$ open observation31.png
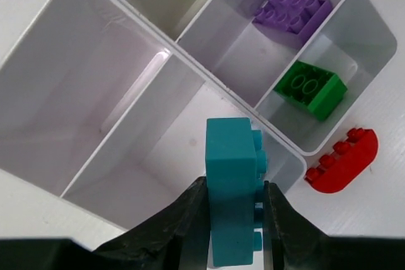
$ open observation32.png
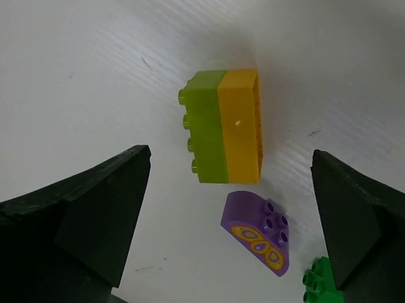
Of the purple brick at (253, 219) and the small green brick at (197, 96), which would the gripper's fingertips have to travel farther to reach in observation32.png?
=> The purple brick.
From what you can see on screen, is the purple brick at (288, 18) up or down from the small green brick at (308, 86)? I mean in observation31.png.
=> Up.
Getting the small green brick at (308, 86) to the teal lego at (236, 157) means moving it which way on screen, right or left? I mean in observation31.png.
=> Left.
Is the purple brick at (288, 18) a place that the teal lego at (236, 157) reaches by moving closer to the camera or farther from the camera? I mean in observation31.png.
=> Farther.
